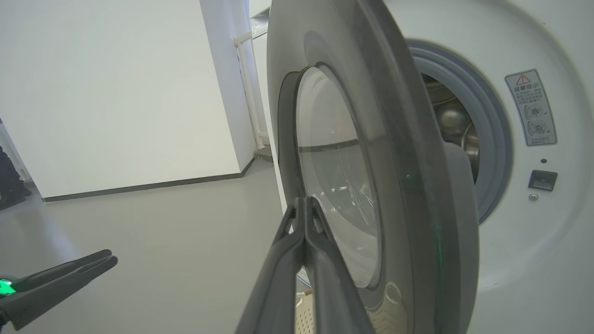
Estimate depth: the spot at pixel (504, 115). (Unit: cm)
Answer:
23.5 cm
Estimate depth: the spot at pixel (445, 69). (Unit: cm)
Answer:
25.6 cm
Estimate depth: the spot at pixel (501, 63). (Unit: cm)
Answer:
22.0 cm
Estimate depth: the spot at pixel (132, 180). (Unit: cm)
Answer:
160.9 cm
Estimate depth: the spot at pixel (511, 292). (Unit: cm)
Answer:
26.7 cm
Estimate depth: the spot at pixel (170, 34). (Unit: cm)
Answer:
130.0 cm
